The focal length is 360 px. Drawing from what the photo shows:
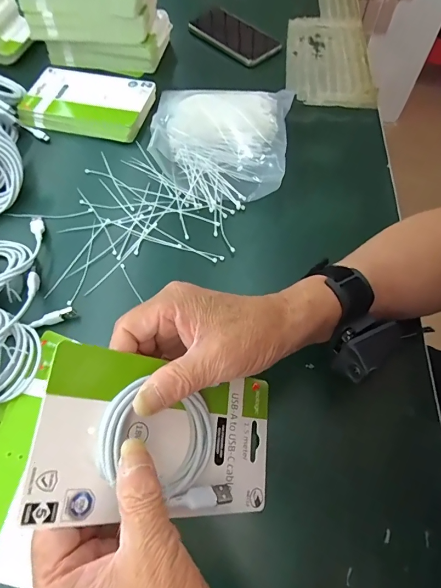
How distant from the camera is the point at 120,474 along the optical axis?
8.09 inches

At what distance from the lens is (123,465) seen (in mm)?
206

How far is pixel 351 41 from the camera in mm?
565

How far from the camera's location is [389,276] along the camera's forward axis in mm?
309

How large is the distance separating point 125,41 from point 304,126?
28.3 centimetres

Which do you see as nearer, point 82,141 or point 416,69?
point 82,141

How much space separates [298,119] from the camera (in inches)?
19.98

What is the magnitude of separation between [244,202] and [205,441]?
0.929 ft

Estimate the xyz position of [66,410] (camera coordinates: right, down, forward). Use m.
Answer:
(-0.091, 0.069, 0.214)

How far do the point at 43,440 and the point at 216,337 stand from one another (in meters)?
0.116

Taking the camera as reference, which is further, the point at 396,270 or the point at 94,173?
the point at 94,173

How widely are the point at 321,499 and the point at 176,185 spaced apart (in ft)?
1.247

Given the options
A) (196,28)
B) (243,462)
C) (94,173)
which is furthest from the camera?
(196,28)

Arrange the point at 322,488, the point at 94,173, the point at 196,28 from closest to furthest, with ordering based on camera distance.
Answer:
1. the point at 322,488
2. the point at 94,173
3. the point at 196,28

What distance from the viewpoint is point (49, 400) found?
0.209 m

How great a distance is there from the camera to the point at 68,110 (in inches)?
19.63

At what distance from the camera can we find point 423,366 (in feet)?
1.096

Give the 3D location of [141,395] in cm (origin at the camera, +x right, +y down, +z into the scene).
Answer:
(-4.8, 6.2, 22.1)

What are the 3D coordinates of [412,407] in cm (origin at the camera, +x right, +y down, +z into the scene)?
(17.8, 10.5, 33.5)

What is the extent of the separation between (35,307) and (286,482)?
31.3 centimetres

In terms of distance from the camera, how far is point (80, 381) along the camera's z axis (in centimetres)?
22.1

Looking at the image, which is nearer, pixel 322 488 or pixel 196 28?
pixel 322 488

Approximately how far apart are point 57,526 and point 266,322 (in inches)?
6.72
